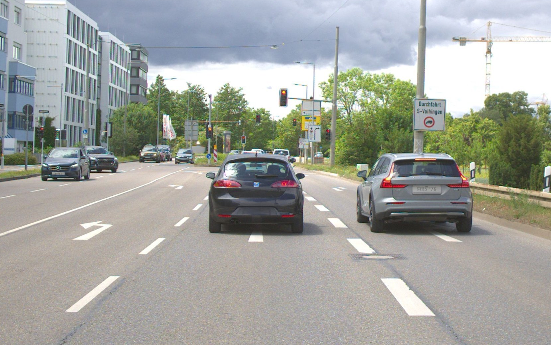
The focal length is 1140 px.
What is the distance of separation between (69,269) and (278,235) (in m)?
6.63

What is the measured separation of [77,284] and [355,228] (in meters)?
10.4

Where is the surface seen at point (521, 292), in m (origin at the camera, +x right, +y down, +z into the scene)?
(2.65, 1.28, 12.22)

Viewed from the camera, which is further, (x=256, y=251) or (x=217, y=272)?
(x=256, y=251)

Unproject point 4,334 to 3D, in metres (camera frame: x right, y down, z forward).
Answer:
(-2.23, 1.32, 9.35)

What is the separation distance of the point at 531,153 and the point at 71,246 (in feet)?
189

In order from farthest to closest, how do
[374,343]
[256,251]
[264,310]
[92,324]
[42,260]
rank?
[256,251] > [42,260] > [264,310] > [92,324] > [374,343]

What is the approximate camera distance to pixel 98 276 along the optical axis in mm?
13660

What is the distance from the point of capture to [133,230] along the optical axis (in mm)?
20894

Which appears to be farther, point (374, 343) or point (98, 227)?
point (98, 227)

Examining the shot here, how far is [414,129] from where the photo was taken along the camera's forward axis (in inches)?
1940

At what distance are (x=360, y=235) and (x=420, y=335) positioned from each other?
35.7 feet

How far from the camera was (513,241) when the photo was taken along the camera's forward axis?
1902 cm

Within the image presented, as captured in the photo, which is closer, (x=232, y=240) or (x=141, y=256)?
(x=141, y=256)

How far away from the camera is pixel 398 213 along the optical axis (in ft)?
65.4

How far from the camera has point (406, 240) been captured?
19423 millimetres

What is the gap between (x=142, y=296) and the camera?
39.0 ft

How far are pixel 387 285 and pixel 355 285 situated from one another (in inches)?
14.9

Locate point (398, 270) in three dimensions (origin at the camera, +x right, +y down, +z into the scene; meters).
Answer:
(1.56, 1.23, 14.38)

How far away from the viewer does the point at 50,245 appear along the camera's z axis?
58.0 feet

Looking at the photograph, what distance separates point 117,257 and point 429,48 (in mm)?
30100

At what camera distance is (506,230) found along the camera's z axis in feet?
71.6

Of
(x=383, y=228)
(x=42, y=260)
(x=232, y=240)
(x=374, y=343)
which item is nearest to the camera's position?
(x=374, y=343)
